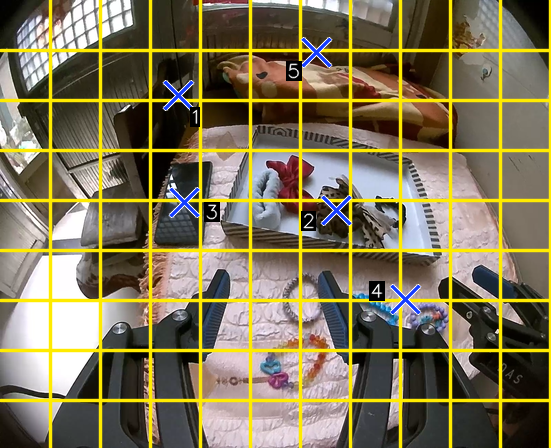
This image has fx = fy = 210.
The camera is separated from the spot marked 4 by 0.245 meters.
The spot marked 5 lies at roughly 0.511 meters from the camera.
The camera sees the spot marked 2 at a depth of 0.297 meters.
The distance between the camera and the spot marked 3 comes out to 0.302 meters.
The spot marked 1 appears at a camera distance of 0.595 meters.
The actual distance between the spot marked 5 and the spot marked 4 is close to 0.721 meters.
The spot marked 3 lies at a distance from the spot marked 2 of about 0.227 meters.
